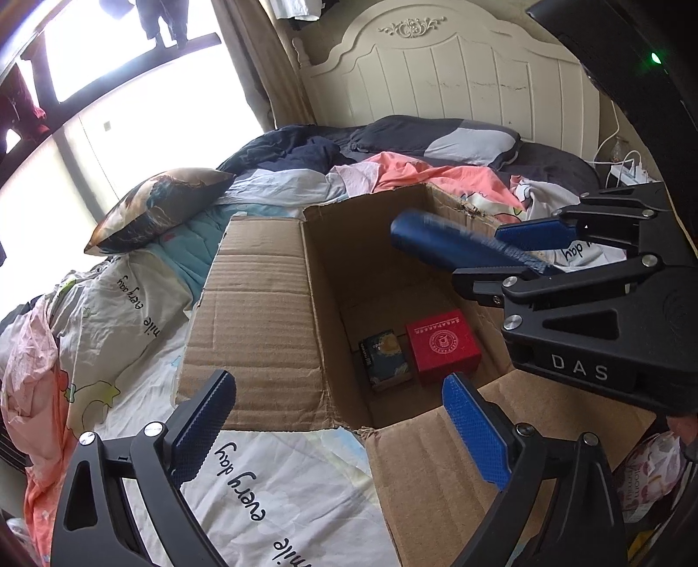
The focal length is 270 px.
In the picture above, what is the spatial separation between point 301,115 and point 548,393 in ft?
5.461

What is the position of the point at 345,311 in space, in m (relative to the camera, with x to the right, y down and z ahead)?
(0.010, 0.018, 0.378)

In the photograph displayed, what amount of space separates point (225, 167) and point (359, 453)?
84.5 centimetres

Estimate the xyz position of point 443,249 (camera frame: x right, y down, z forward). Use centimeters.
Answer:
(5.9, -2.8, 14.3)

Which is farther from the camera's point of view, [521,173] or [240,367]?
[521,173]

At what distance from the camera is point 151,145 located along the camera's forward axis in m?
0.899

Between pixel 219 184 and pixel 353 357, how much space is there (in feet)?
1.605

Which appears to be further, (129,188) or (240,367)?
(129,188)

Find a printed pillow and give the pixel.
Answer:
(157,210)

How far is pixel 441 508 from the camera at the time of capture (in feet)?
0.255

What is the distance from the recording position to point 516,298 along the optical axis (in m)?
0.086

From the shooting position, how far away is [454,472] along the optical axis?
8.7 cm

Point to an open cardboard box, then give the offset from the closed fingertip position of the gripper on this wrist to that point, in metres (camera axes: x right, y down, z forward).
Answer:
(261, 314), offset (-0.048, -0.025, 0.033)

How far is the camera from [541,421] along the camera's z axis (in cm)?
8.6

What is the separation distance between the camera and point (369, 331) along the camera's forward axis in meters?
0.346

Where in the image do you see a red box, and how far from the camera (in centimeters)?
(442, 345), 26.6 centimeters

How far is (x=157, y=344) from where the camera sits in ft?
1.482

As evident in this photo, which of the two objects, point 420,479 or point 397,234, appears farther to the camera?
point 397,234

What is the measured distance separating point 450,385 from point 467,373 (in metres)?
0.191

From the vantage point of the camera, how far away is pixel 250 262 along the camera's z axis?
205mm
